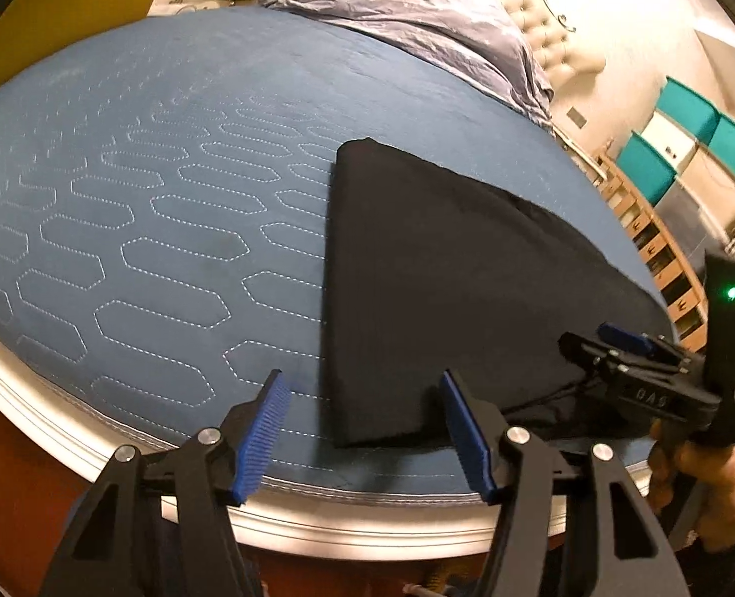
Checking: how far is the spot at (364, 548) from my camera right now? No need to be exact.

Roughly 10 centimetres

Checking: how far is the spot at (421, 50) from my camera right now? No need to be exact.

Roughly 92 centimetres

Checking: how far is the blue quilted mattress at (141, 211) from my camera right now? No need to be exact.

Roughly 13 centimetres

